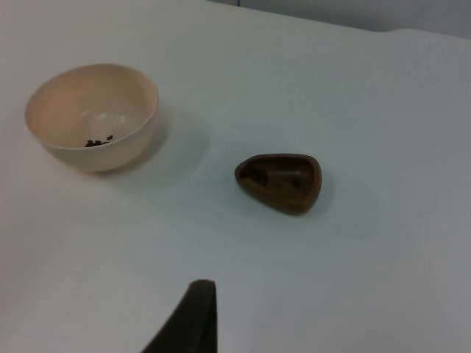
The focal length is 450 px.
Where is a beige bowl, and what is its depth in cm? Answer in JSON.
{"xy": [93, 102], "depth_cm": 55.8}
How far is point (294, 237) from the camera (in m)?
0.456
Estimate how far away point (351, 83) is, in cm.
62.0
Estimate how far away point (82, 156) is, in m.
0.458
